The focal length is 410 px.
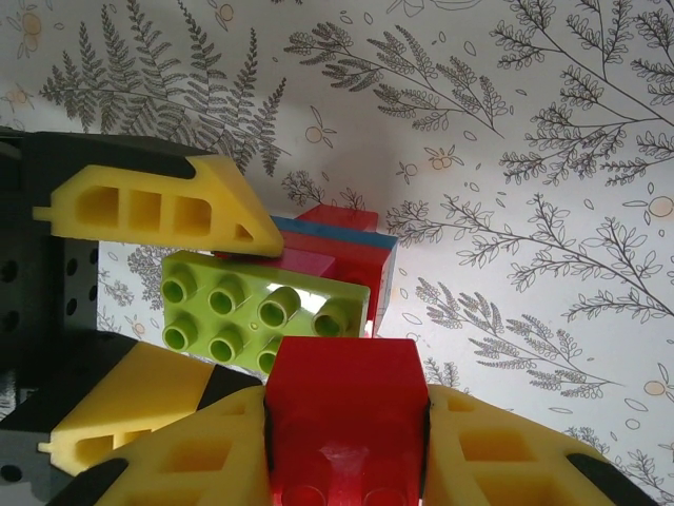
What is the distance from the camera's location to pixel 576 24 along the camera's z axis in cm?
16.5

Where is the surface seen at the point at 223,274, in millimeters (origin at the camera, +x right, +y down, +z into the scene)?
(-34, 6, 120)

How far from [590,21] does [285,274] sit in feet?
0.522

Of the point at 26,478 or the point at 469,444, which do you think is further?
the point at 26,478

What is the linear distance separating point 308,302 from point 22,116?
0.839 ft

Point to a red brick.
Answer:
[342, 405]

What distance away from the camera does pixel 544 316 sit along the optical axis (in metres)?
0.203

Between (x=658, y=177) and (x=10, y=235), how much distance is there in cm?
23.9

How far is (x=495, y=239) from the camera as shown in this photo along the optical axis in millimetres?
199

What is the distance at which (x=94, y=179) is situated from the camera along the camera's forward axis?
0.344 feet

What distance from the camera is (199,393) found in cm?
14.4

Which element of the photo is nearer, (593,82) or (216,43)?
(593,82)

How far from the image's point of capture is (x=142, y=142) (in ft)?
0.394

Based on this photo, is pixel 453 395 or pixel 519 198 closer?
pixel 453 395

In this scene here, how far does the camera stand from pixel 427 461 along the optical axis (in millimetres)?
82

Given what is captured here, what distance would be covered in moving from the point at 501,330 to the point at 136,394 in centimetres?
16.9

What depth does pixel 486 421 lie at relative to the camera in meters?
0.073

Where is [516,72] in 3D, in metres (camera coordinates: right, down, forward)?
(0.076, -0.078, 0.176)
